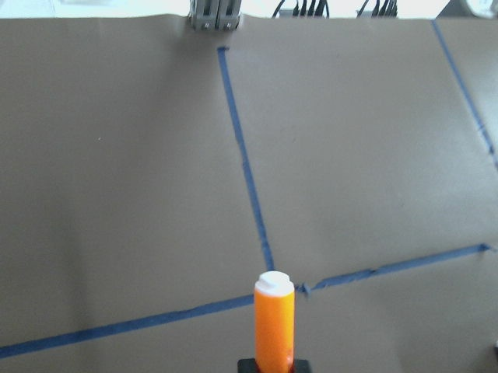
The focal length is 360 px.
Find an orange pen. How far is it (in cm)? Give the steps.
Pixel: (274, 287)
Endpoints: (255, 322), (293, 322)
Size in pixels = 293 - 255 = 38 px
Physical size ≈ 1.6 cm
Distance = focal length * physical size / size in pixels = 360 * 1.6 / 38 = 15.2 cm
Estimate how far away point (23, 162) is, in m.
0.390
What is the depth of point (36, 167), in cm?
39.1
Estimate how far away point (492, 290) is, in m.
0.443
